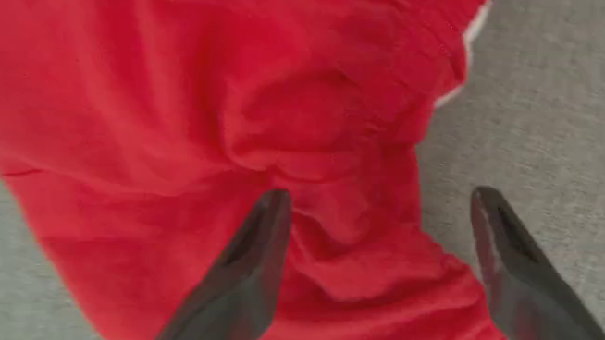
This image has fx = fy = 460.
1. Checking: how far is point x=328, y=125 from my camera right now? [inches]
It's 4.2 in away.
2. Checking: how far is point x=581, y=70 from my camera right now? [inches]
It's 5.4 in away.
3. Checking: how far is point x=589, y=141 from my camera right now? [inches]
It's 5.5 in away.
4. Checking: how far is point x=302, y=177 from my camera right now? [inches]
It's 4.4 in away.
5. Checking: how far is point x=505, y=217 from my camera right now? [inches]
It's 3.4 in away.
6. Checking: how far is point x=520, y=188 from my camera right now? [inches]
It's 5.7 in away.
